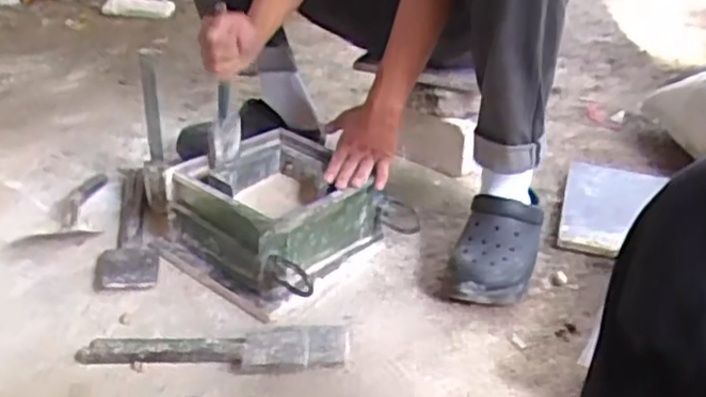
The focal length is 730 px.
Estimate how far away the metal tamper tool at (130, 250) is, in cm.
113.2
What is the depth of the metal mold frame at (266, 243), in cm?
107.2
